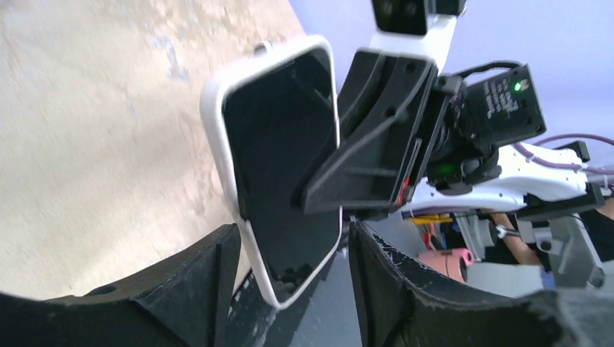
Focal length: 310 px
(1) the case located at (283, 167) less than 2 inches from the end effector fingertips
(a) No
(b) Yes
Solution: (b)
